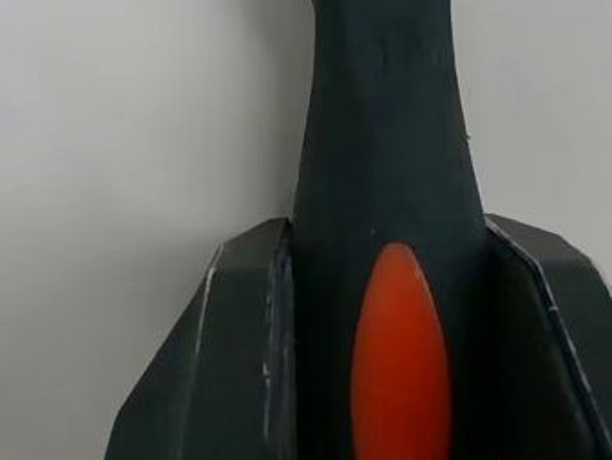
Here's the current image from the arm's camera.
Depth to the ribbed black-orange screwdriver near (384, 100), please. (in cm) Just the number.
8.2
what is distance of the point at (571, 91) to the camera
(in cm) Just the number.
10.3
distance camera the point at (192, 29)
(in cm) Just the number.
10.5
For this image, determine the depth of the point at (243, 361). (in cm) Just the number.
6.4
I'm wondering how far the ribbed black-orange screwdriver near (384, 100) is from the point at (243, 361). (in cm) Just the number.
3.5
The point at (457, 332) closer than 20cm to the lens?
Yes.
